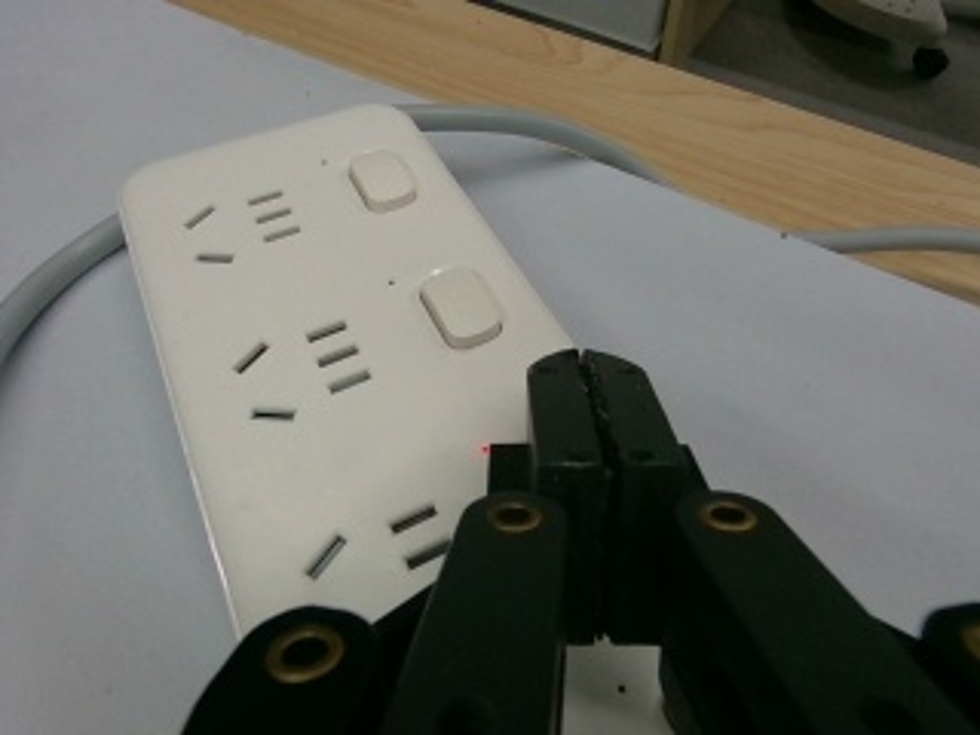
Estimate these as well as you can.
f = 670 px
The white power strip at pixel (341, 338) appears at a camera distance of 0.124 m.
